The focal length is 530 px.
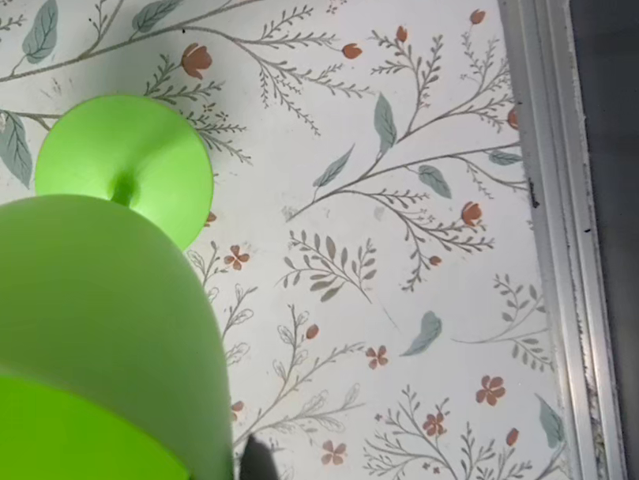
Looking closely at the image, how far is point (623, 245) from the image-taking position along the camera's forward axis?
0.36 metres

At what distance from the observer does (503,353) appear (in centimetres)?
32.1

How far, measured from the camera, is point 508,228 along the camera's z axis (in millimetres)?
308

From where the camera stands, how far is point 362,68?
0.898 ft

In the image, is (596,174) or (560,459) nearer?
(560,459)

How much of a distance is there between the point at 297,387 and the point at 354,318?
1.81 inches

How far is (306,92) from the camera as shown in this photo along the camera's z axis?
269 millimetres

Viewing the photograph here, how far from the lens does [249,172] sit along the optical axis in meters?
0.27

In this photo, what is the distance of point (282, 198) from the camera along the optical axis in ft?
0.90

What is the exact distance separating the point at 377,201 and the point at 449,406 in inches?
4.52

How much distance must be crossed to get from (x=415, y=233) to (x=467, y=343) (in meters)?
0.07

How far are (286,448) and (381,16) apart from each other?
0.721ft

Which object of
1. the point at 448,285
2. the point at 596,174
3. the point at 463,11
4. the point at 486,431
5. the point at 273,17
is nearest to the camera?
the point at 273,17

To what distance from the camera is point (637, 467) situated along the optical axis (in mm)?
411

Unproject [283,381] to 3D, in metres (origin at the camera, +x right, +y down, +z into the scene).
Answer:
(-0.022, 0.069, 0.293)

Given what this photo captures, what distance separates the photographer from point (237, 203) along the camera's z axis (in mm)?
270

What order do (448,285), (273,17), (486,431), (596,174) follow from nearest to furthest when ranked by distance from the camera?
(273,17) < (448,285) < (486,431) < (596,174)

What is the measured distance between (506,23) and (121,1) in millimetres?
212

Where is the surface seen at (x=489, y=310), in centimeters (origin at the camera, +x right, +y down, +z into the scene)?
(8.9, 3.4, 31.4)

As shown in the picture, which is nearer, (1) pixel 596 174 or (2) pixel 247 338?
(2) pixel 247 338

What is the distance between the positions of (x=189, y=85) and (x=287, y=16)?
0.196ft

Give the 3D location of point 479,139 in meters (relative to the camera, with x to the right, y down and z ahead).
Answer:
(0.082, -0.052, 0.295)
